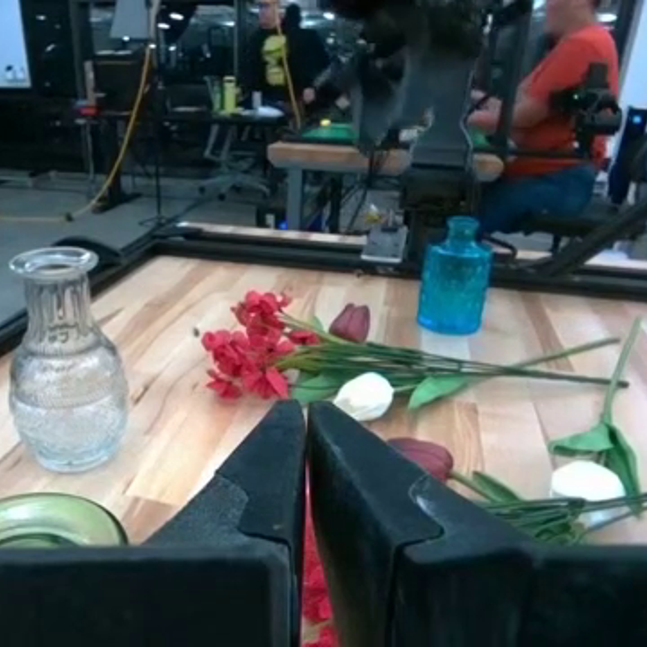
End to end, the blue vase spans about 11 cm.
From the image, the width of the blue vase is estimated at 6 cm.
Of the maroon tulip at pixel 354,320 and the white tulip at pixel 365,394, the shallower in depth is the white tulip.
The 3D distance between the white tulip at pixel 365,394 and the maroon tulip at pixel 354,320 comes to 12 cm.
